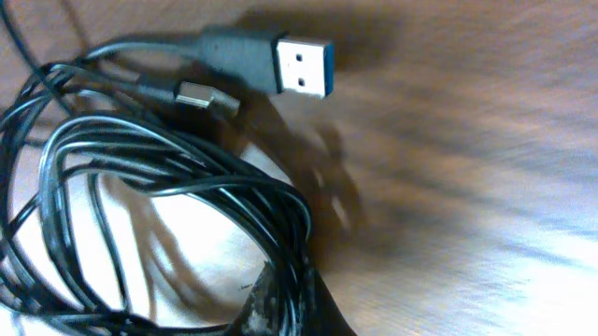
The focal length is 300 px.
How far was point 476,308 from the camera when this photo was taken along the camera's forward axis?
0.269ft

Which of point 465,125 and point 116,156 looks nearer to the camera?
point 465,125

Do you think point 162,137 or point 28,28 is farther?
point 28,28

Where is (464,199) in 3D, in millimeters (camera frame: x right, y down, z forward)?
(43, 8, 76)

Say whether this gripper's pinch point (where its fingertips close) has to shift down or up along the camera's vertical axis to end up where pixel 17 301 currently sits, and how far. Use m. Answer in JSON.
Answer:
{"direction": "down", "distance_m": 0.029}

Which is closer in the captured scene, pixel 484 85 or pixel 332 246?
pixel 484 85

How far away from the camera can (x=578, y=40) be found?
0.060 metres

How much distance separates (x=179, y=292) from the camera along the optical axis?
130 mm

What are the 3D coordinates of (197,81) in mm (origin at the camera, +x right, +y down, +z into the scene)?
(-33, -28, 100)

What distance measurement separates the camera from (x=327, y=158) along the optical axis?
0.290 ft

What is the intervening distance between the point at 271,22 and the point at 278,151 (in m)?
0.037

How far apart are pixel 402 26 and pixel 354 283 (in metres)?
0.074

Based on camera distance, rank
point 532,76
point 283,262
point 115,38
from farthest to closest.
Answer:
point 115,38 > point 283,262 > point 532,76

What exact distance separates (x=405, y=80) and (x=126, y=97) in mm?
96

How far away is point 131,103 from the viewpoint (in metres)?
0.109

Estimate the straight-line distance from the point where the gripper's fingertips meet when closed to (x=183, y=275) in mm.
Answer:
58

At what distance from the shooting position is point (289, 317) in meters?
0.083

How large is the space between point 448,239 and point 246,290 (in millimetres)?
74

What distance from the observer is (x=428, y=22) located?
70 millimetres

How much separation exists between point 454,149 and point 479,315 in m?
0.047

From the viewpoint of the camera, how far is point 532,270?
0.243 feet

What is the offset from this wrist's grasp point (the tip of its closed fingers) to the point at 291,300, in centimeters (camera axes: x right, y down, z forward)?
(-0.1, 0.2, -1.1)

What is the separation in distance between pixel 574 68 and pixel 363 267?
70 millimetres

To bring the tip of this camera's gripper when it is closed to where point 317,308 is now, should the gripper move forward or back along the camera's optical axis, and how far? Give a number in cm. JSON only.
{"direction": "back", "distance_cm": 3.1}

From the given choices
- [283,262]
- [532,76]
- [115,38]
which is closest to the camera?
[532,76]

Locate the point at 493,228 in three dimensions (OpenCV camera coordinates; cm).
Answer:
(4.9, 1.5, 7.5)

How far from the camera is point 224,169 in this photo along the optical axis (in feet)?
0.291
